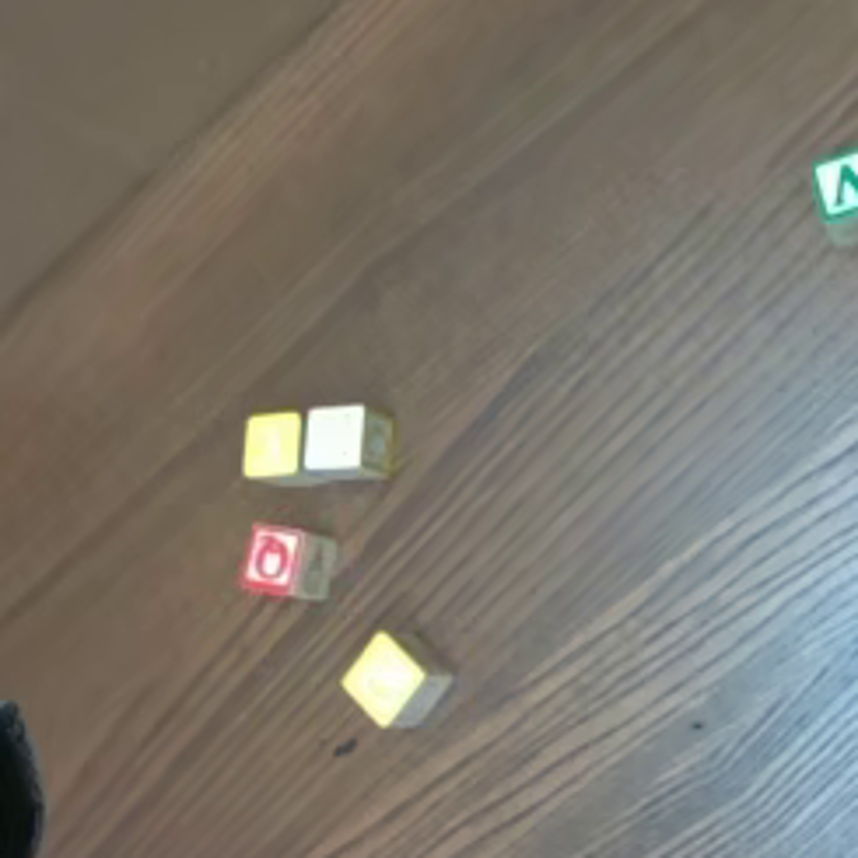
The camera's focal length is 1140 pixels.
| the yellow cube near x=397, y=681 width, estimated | 3.8 centimetres. |
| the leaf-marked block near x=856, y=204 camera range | 46.9 centimetres. |
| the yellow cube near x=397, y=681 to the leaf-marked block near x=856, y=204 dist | 28.1 centimetres. |
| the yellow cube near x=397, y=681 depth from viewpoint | 49.0 centimetres. |
